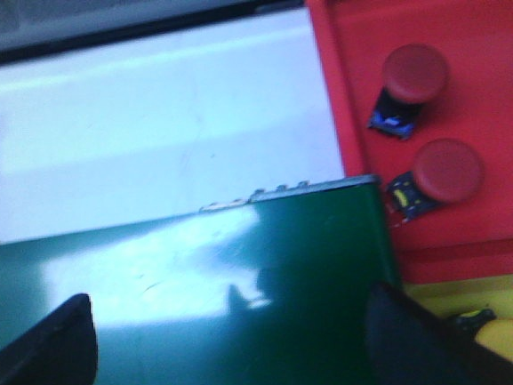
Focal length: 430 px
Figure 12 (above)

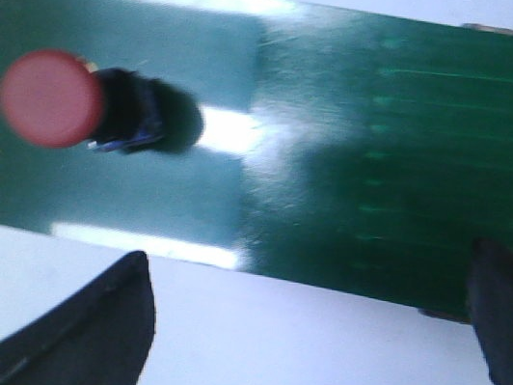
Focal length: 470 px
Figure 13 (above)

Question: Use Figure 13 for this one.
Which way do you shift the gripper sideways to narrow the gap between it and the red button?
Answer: Left

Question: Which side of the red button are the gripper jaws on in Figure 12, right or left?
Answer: Left

